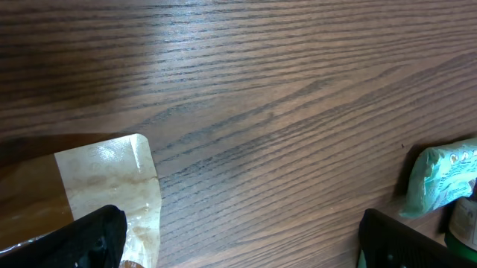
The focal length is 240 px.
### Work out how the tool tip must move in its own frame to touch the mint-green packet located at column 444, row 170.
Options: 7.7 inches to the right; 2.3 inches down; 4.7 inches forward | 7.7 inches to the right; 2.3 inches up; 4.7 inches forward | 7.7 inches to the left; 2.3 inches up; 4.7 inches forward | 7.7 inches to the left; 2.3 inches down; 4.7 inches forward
7.7 inches to the right; 2.3 inches down; 4.7 inches forward

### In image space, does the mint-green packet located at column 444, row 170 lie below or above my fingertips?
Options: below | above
above

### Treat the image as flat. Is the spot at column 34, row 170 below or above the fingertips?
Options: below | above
above

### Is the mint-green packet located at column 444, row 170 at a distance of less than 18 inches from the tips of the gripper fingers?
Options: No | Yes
Yes

